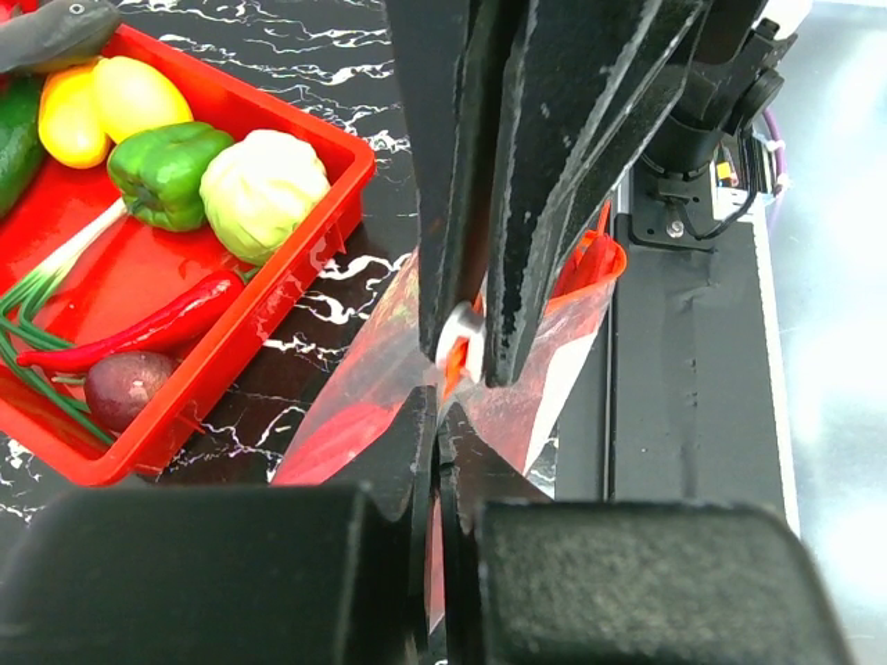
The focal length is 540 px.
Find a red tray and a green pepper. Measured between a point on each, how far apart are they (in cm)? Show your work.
Red tray: at (140, 266), depth ≈ 44.3 cm
Green pepper: at (158, 166), depth ≈ 39.4 cm
Gap in the image plane ≈ 7.9 cm
Depth gap = 44.3 - 39.4 = 4.9 cm
Total distance = √(gap in the image plane² + depth gap²) = √(7.9² + 4.9²) = 9.3 cm
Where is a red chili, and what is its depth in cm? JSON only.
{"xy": [198, 308], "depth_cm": 39.2}
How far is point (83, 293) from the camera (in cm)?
43.3
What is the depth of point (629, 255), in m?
0.454
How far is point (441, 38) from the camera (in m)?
0.075
